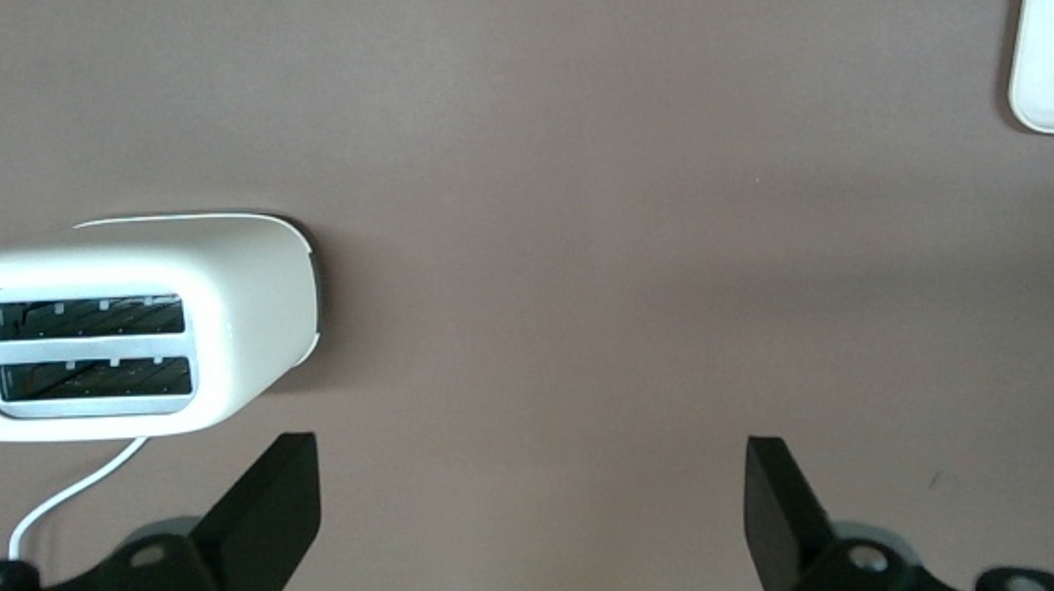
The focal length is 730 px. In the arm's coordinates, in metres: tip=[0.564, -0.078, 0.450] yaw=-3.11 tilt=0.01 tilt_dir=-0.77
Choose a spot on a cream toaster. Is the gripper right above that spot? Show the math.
Cream toaster: at (141, 331)
Spot straight below the gripper: (570, 238)
Error right in the image: about -0.284 m
Error up in the image: about -0.040 m
Image right, in the arm's axes = (cos(yaw), sin(yaw)) = (cos(-3.11), sin(-3.11)) = (-1.000, -0.032)
Image up, in the arm's axes = (-sin(yaw), cos(yaw)) = (0.032, -1.000)
Move = error right * image right + error up * image up = -0.284 * (-1.000, -0.032) + (-0.040) * (0.032, -1.000) = (0.283, 0.049) m
Goal = tip + move = (0.564, -0.078) + (0.283, 0.049) = (0.847, -0.029) m
Length of the move = sqrt(0.283^2 + 0.049^2) = 0.287 m
Lined up (within 0.02 m)? 0.287 >= 0.02, so no
